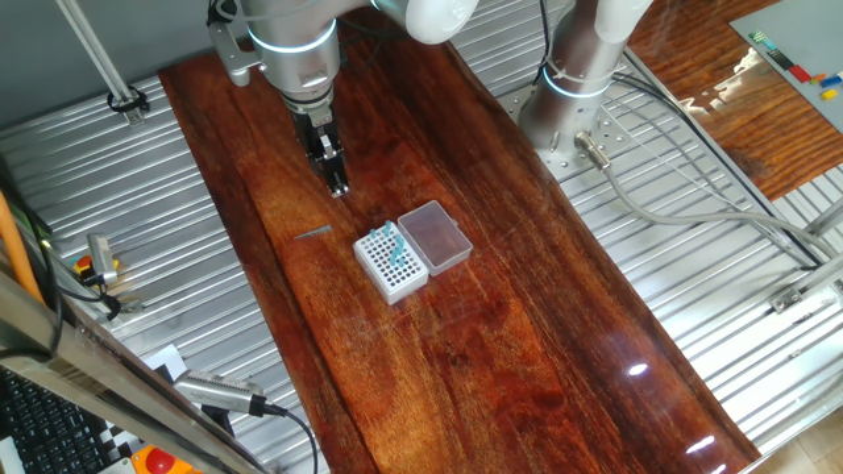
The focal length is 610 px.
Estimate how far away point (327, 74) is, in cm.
73.8
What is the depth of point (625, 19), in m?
0.92
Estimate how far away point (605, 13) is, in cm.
90.1
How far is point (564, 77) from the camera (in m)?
1.05
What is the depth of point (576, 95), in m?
1.08
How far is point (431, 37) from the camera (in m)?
0.65
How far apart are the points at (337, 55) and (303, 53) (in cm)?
6.3
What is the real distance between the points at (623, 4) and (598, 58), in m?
0.12
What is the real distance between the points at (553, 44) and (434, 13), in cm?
48.7
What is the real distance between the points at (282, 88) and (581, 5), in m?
0.49
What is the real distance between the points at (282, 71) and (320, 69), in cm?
4.5
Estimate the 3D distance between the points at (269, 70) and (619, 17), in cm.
53.2
